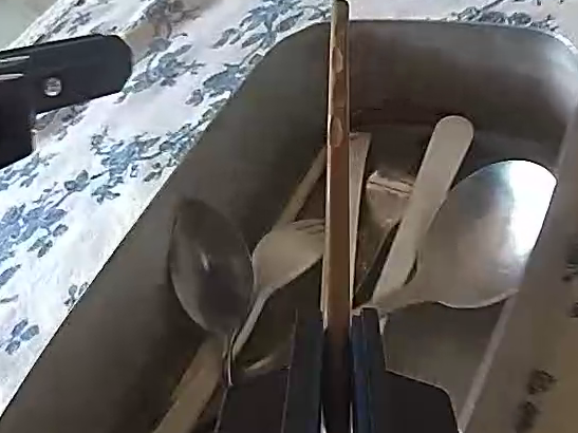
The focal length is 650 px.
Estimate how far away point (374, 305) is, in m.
0.198
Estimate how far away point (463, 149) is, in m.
0.230
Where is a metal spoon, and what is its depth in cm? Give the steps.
Location: (209, 264)
Edge pixels: (175, 294), (252, 294)
Size in pixels = 252 − 175 = 77 px
Actual size ≈ 2.6 cm
Depth = focal length × actual size ÷ size in pixels = 650 × 2.6 ÷ 77 = 21.9 cm
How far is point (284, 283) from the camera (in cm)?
20.7
